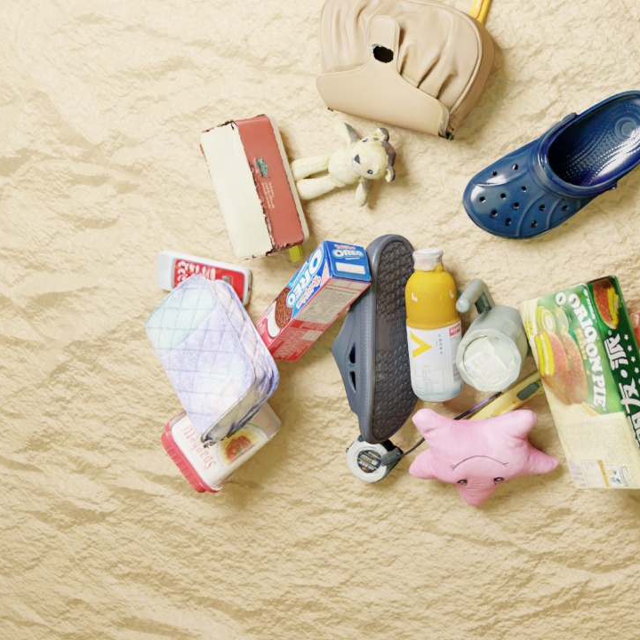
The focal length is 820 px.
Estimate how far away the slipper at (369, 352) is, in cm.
103.9
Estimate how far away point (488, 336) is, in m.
0.95
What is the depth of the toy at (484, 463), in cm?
105.1
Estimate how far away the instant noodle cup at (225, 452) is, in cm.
111.9
